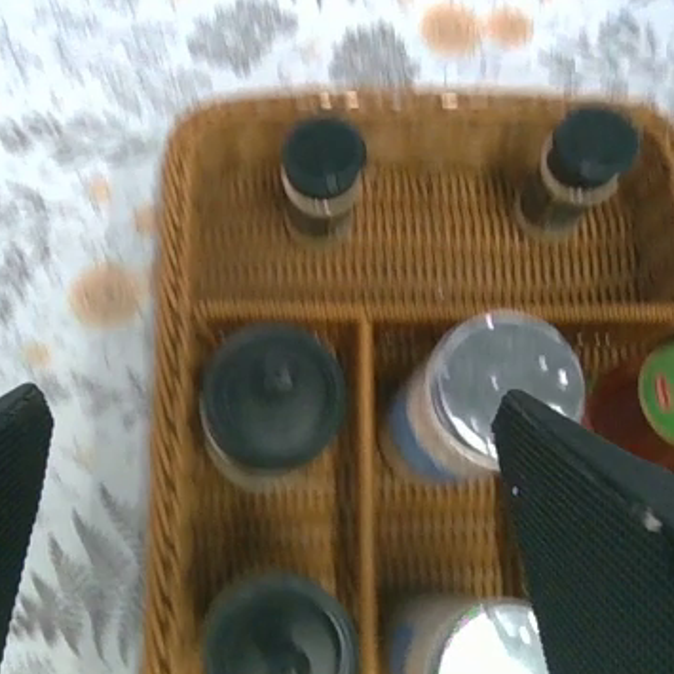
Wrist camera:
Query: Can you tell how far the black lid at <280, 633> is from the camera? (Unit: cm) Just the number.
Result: 30.8
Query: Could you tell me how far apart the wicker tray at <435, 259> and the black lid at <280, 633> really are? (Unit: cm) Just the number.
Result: 25.1
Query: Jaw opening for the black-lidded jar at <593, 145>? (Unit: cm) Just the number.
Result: 4.3
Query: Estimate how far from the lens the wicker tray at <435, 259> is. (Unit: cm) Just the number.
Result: 48.7
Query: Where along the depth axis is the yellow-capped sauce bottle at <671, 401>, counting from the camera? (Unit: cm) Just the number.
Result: 31.6
